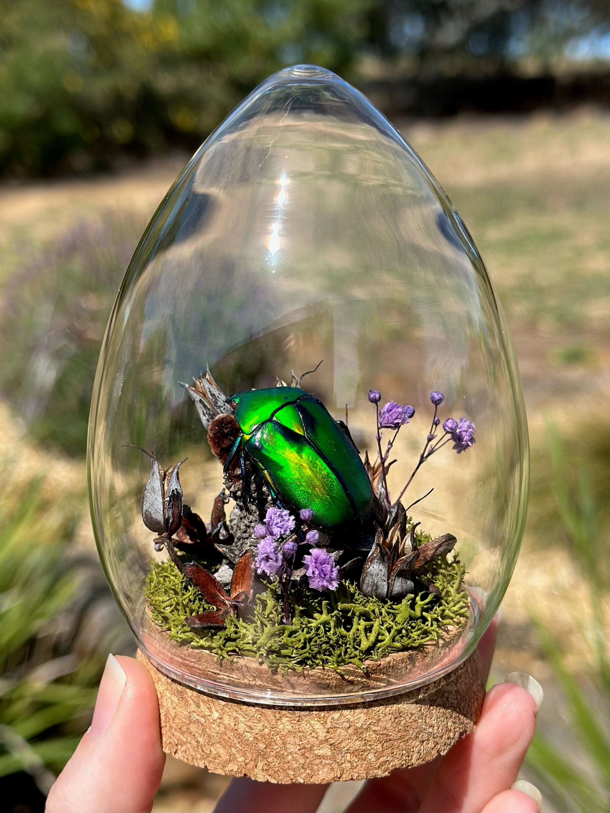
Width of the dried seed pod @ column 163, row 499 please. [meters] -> 0.007
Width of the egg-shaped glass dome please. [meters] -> 0.078
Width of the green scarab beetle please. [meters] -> 0.016
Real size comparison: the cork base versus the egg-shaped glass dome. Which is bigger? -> egg-shaped glass dome
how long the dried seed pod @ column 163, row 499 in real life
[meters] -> 0.014
